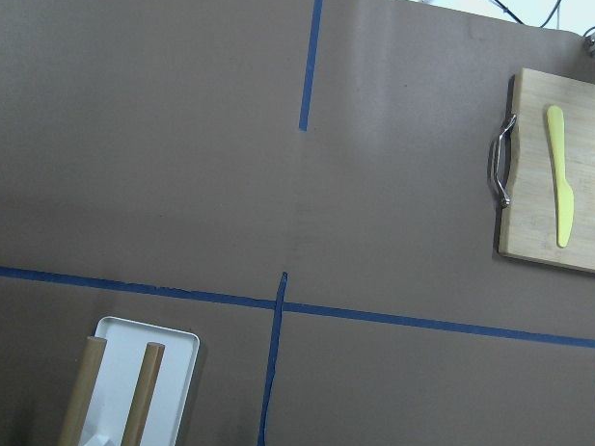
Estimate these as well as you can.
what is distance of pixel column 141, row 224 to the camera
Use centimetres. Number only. 49.2
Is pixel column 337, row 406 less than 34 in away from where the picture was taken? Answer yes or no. yes
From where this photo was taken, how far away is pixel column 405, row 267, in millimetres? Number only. 522
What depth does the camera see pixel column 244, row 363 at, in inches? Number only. 19.1
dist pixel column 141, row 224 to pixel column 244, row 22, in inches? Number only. 10.6
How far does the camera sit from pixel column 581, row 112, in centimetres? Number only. 56.5
